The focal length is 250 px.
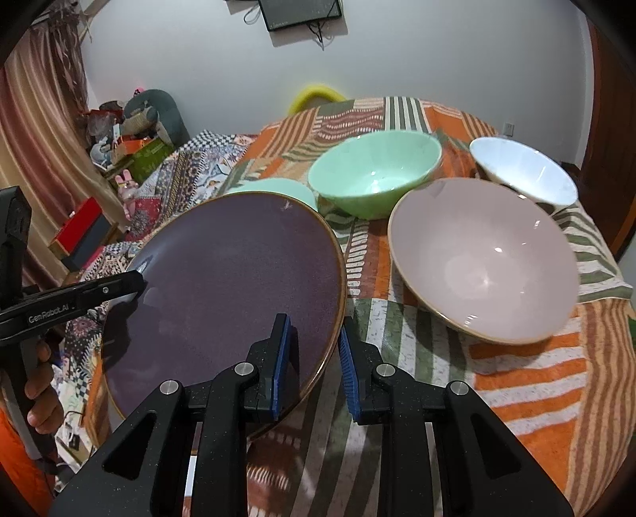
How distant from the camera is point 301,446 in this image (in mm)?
130

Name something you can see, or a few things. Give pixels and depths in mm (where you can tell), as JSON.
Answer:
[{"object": "mint green bowl", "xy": [376, 175], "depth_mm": 269}, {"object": "pink bowl", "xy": [483, 259], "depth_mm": 173}, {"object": "white bowl", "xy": [523, 173]}]

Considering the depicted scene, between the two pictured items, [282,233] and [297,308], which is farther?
[282,233]

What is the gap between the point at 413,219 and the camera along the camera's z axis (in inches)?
6.89

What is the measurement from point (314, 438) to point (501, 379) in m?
0.131

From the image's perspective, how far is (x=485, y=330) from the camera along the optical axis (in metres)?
0.137

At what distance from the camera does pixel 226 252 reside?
0.169 metres

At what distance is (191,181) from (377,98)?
66.7cm

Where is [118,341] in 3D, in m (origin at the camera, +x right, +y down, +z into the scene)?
(-0.145, 0.058, 0.137)

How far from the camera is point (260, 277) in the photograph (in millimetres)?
149

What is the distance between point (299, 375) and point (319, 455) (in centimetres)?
7.9

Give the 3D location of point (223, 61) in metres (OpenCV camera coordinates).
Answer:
(-0.508, -1.189, 1.003)

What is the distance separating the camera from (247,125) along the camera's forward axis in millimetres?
1339

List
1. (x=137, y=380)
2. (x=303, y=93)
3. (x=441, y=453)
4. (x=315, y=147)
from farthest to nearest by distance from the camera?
(x=303, y=93) > (x=315, y=147) > (x=137, y=380) > (x=441, y=453)

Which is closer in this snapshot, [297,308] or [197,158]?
[297,308]

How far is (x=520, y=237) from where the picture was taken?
0.484ft

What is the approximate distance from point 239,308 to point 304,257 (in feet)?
0.162

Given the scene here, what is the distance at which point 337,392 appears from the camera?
0.145 m
